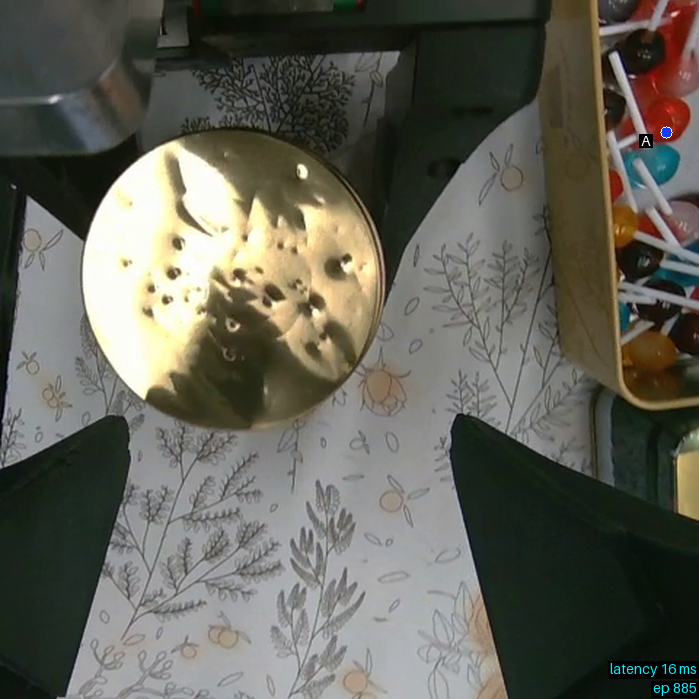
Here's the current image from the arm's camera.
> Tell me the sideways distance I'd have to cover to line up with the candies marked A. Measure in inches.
right by 4.8
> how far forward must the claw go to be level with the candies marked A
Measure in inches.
3.6
